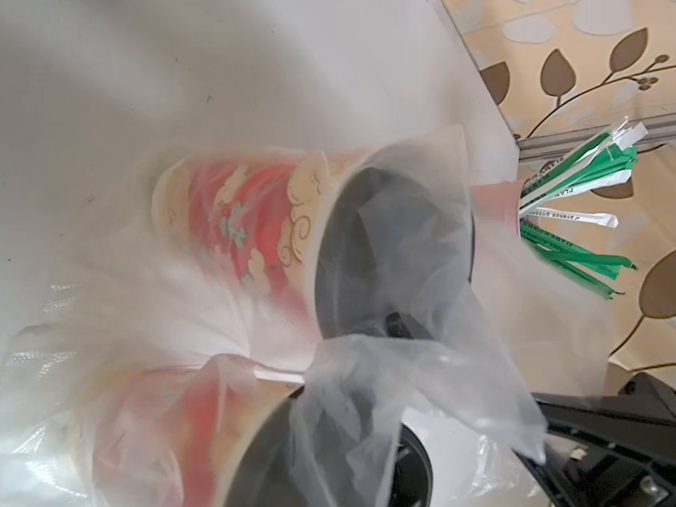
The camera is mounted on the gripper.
Query: Let me know the depth of point 555,66. Answer in cm. A rough figure will do. Just the number.
Result: 71
Query: Determine whether point 351,102 is located at a distance greater than 60 centimetres from the camera.
Result: Nope
Query: Which is at less depth: point 171,127 or point 546,182?
Result: point 171,127
Query: In three-dimensional space, how far apart are point 302,77 and point 351,102? Answer in cm. A rough figure will do. Just the number.
Result: 7
